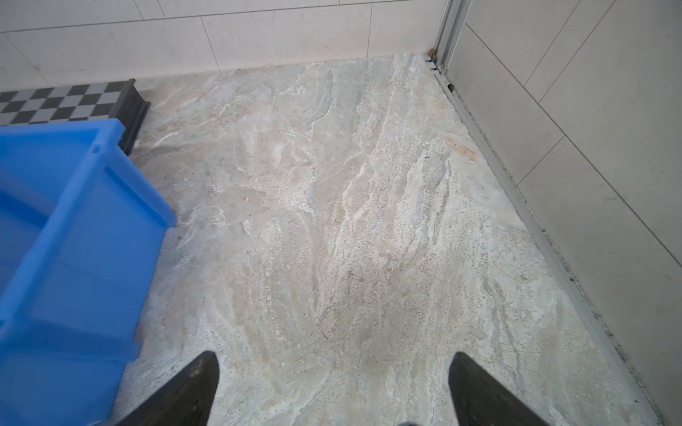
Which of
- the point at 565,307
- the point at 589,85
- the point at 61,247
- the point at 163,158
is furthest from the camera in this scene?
the point at 163,158

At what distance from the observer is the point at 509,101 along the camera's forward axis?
36.2 centimetres

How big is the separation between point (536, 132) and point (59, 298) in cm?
53.0

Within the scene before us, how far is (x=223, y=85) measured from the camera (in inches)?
17.17

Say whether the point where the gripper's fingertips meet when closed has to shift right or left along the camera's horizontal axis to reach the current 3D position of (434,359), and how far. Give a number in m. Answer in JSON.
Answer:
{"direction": "right", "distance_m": 0.095}

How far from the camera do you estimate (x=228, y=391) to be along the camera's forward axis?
0.209 m

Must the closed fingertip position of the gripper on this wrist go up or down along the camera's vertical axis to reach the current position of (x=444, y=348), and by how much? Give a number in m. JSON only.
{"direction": "down", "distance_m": 0.059}

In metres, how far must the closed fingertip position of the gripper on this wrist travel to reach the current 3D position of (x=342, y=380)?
0.143

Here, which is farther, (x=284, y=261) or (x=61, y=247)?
(x=284, y=261)

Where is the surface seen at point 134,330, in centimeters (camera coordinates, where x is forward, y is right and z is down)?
(23.3, -19.3, 9.7)

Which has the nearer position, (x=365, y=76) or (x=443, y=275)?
(x=443, y=275)

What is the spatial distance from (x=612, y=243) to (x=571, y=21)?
0.782 ft

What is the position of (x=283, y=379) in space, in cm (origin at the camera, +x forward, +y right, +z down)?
(21.3, -4.3, 13.0)

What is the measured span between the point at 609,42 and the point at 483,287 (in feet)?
0.872

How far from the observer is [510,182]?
37.3cm

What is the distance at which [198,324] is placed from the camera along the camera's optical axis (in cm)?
23.8

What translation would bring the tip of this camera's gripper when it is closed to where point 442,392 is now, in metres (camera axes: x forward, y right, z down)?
(0.112, 0.097, 0.086)

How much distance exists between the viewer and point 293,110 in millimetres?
396

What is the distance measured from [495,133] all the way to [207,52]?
0.529 m

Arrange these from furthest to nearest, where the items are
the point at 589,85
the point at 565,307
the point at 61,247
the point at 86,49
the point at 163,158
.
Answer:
the point at 86,49 > the point at 163,158 > the point at 589,85 > the point at 565,307 > the point at 61,247

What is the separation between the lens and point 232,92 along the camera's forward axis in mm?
425

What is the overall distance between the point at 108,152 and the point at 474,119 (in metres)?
0.524

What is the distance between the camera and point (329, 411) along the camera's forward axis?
0.201m

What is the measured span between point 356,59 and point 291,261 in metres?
0.410

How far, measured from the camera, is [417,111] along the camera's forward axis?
0.390 meters

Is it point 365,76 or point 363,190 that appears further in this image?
point 365,76

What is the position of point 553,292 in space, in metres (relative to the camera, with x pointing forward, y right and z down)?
(0.246, 0.230, 0.067)
